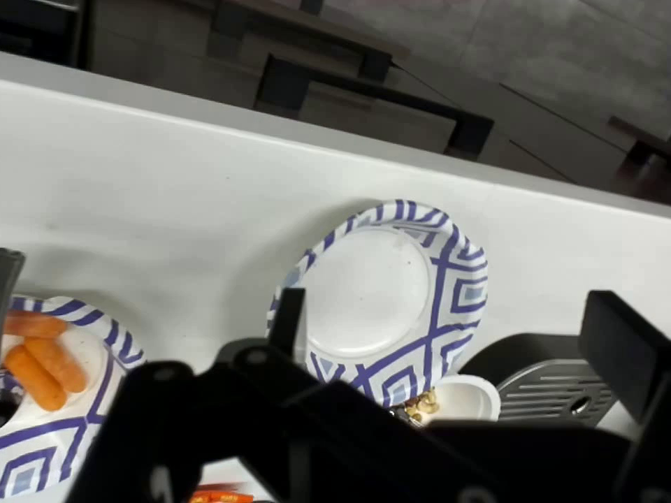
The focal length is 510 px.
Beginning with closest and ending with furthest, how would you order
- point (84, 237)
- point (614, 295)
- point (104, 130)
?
point (614, 295) → point (104, 130) → point (84, 237)

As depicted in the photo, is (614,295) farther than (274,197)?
No

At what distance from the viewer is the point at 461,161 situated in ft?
1.189

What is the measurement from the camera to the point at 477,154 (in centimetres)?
46.2

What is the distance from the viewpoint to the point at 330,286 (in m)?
0.341

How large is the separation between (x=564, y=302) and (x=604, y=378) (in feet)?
1.106

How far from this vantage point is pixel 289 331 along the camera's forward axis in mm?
129

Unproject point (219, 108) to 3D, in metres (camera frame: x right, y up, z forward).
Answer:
(-0.063, 0.078, 0.280)

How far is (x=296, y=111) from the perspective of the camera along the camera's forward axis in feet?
1.255

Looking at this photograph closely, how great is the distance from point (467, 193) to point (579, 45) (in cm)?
128.3

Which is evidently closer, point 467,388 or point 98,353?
point 98,353

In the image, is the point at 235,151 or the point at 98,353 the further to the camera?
the point at 98,353

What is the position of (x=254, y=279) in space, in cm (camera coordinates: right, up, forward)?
(-5.0, -1.7, 32.0)

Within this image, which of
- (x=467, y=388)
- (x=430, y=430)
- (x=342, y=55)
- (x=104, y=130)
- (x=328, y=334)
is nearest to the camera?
(x=430, y=430)

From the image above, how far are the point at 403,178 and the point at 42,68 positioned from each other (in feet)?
0.647

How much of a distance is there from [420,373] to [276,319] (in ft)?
0.795

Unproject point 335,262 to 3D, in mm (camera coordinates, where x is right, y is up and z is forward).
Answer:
(0, -7, 334)

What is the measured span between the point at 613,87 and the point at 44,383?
1649mm

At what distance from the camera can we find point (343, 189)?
0.306 m

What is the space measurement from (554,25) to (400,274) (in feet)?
4.049

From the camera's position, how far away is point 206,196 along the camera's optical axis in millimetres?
278

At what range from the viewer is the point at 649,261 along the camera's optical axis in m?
0.467

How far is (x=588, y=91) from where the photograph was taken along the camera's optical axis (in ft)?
4.806
